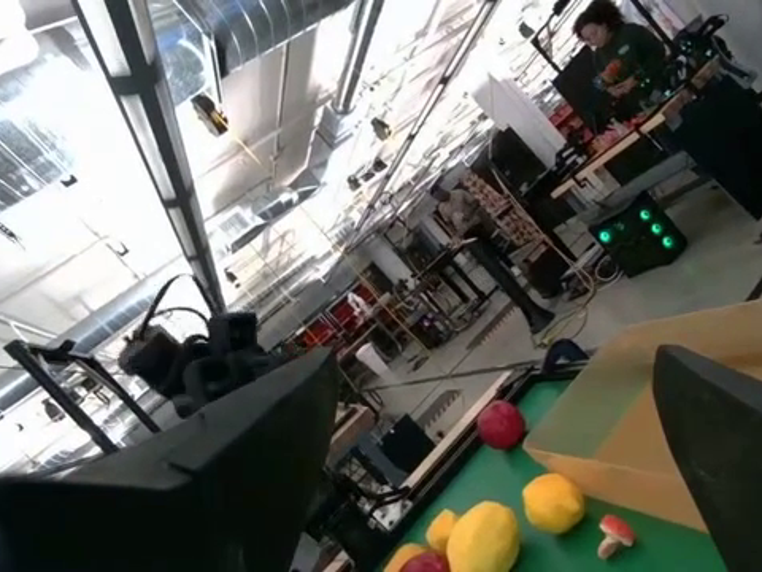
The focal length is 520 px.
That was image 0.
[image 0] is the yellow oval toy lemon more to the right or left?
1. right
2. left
1

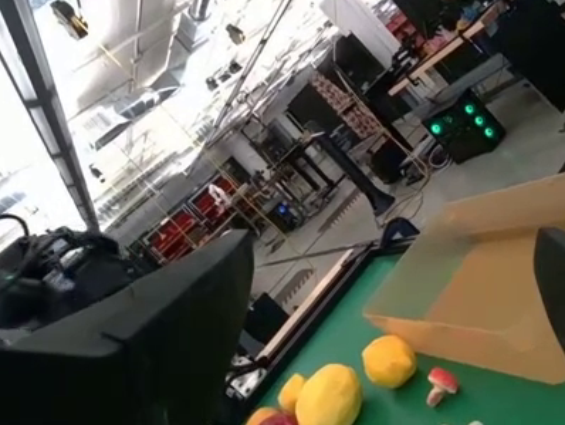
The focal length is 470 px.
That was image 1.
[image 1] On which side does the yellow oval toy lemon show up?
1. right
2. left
1

